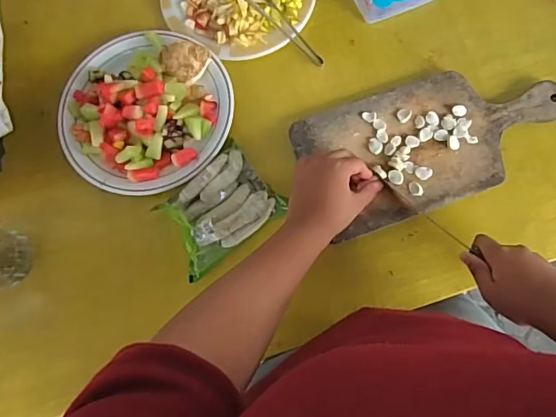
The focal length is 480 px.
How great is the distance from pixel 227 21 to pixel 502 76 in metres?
0.39

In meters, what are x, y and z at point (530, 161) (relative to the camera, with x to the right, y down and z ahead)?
(0.335, -0.062, 0.599)

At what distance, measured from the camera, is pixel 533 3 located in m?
0.62

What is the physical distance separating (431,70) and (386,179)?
17.7 cm

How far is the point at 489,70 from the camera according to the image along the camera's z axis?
62.1 cm

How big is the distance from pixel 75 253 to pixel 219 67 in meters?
0.30

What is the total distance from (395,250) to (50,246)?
0.44 metres

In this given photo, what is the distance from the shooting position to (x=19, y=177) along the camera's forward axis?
68.4 centimetres

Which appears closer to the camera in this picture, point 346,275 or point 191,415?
point 191,415

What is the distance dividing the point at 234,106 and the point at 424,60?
27.2cm

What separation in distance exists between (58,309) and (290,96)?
393mm

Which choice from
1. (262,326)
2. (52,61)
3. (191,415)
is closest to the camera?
(191,415)

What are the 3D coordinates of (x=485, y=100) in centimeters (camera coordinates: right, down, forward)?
(28.6, -14.8, 61.5)

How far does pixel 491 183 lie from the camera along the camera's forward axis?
596 mm

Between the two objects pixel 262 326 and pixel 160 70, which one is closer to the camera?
pixel 262 326

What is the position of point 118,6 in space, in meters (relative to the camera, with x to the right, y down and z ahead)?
(-0.229, -0.296, 0.697)

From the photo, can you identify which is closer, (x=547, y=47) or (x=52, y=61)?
(x=547, y=47)

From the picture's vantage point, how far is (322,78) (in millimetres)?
650

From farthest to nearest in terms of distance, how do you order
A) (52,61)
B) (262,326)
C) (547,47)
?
(52,61) > (547,47) > (262,326)

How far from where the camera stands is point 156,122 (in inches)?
24.49

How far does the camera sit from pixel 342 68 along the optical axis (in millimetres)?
652

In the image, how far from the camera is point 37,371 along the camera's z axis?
65.6cm

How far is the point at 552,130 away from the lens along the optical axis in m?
0.59
